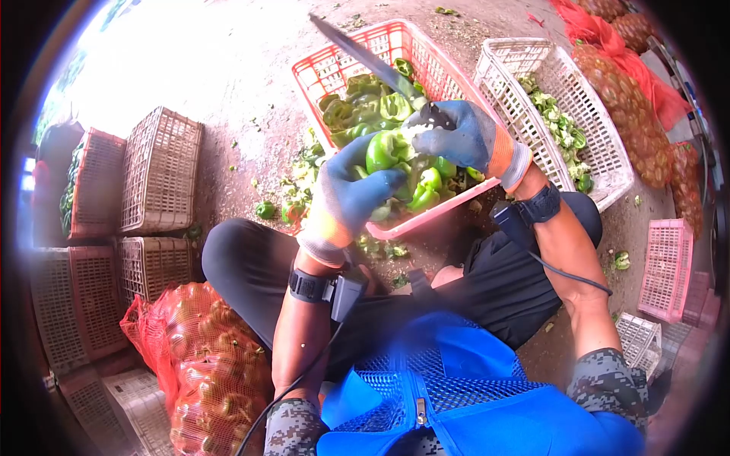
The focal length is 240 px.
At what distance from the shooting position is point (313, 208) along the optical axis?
24.7cm

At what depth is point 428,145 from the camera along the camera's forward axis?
224 mm

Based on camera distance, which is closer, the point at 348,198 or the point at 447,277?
the point at 348,198

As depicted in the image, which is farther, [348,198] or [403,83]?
[403,83]

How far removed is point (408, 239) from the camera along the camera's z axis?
2.284 feet

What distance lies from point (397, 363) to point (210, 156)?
101.5 cm

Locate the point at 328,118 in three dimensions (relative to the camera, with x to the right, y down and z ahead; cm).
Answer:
(-11.2, -31.9, 52.9)

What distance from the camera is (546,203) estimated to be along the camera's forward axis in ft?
0.703

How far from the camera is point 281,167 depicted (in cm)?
72.9

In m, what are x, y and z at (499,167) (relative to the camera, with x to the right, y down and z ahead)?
(0.138, -0.083, 0.219)

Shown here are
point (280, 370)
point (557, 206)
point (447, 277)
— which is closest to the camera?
point (557, 206)

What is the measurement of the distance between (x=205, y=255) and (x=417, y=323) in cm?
35.7

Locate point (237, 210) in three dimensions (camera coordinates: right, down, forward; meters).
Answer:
(-0.495, -0.123, 0.751)

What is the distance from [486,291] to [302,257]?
0.277 metres

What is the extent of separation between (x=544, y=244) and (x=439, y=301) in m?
0.188

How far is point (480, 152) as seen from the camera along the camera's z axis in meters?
0.211

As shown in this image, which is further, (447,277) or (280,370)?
(447,277)

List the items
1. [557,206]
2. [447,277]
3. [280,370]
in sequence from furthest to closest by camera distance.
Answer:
[447,277], [280,370], [557,206]

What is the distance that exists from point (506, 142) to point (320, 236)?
0.754ft

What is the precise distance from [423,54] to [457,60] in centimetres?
35.5

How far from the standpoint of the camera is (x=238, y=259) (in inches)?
11.34

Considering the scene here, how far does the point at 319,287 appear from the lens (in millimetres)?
270

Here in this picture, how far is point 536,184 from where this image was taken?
0.215m
